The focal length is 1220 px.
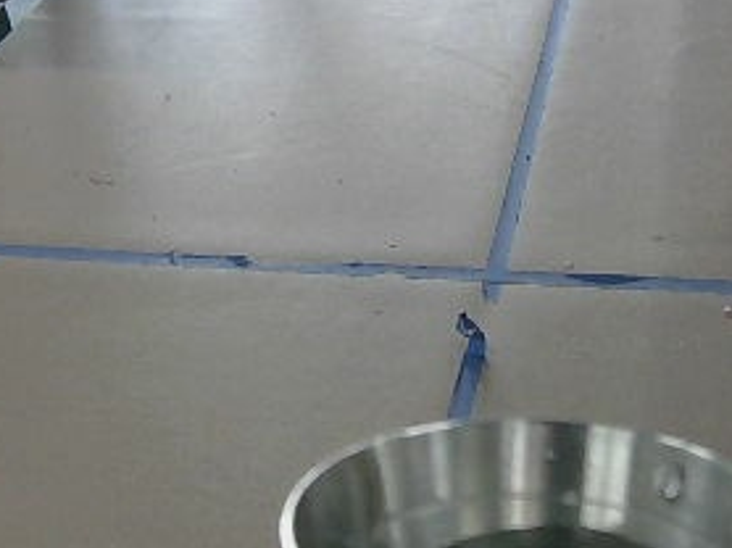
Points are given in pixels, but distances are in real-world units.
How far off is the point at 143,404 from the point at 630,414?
22.1 centimetres

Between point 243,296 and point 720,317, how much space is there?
0.773ft

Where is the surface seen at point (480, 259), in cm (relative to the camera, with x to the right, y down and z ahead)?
(5.9, -0.7, 62.8)

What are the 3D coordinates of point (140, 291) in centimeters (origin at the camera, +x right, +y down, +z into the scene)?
(-11.6, 0.9, 64.0)

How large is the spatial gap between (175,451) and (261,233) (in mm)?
164

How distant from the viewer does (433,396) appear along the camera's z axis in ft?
1.80

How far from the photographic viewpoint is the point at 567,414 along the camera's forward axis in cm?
52.9

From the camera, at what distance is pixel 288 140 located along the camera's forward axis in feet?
2.45

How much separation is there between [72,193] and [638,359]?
353mm

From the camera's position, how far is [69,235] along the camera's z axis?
0.69 m

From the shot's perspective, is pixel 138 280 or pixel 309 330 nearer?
pixel 309 330

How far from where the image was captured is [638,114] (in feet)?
2.38

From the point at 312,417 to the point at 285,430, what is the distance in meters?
0.01

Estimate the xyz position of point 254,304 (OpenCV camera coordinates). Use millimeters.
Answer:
(-56, 15, 620)

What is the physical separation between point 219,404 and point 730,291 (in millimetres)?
248

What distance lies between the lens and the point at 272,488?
20.33 inches

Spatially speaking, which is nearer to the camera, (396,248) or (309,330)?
(309,330)

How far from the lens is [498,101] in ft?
2.48

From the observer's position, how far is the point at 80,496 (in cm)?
52.6

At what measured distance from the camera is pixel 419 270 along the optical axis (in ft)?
2.05
